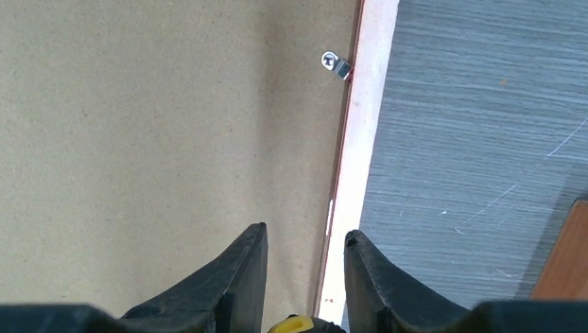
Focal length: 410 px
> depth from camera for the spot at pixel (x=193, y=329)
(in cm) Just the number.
6.0
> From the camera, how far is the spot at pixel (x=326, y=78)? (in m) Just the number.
0.210
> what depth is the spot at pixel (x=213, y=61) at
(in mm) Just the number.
206
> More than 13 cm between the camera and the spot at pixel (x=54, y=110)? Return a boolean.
true
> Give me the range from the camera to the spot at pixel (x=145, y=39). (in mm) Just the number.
202
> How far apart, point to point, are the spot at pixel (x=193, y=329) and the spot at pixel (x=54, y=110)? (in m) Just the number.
0.197
